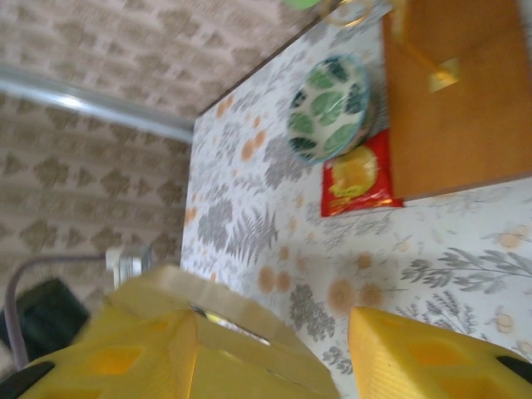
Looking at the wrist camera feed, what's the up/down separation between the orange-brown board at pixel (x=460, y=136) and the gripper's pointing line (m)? Up by 0.005 m.
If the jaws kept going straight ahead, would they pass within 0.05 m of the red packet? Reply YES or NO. NO.
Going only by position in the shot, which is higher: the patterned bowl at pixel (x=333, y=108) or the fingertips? The patterned bowl at pixel (x=333, y=108).
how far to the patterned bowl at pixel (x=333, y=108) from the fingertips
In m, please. 0.358 m.
